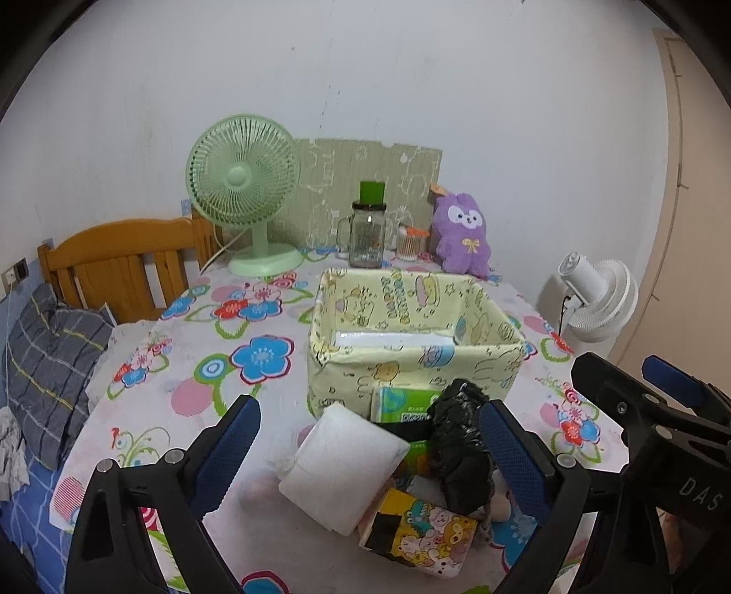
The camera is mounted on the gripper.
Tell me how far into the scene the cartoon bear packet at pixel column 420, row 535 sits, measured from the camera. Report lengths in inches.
5.8

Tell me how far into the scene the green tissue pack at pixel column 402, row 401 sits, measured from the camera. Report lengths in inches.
8.2

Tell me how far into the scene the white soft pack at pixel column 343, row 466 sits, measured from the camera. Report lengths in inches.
7.0

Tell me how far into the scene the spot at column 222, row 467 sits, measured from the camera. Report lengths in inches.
2.9

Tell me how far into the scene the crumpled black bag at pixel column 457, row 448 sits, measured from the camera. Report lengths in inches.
6.9

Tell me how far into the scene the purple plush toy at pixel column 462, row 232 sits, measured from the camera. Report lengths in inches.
23.2

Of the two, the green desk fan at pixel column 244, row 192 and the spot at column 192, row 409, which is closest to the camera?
spot at column 192, row 409

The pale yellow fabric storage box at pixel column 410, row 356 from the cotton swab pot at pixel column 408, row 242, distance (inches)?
18.6

